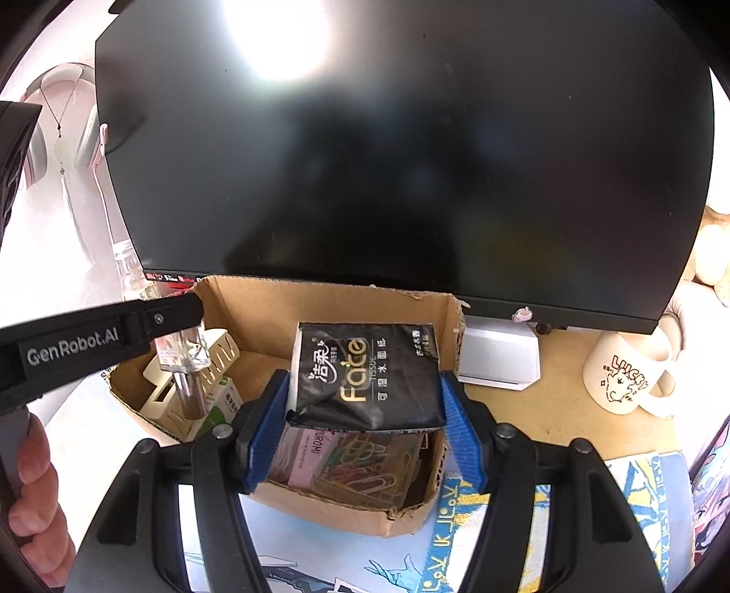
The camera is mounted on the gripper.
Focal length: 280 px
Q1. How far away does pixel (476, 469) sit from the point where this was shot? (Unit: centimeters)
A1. 6.4 cm

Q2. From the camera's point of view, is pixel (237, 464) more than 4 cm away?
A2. yes

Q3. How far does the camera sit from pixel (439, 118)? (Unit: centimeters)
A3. 13.4 cm

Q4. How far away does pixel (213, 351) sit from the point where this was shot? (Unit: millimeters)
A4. 203 mm

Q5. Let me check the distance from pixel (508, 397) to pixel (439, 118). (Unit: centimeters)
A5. 25.2 cm

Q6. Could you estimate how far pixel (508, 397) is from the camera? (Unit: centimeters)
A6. 24.6 cm

